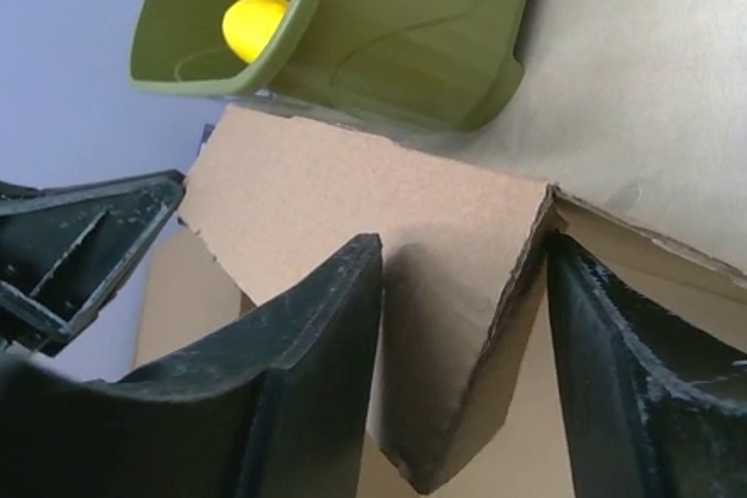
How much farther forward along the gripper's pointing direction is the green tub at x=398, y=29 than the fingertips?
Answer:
Approx. 21.1 centimetres.
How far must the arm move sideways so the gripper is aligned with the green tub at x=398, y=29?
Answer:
Approximately 3.7 centimetres to the left.
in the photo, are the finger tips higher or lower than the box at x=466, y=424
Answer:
In the photo, the finger tips appear higher than the box at x=466, y=424.
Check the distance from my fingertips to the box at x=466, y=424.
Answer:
Approximately 3.9 centimetres.
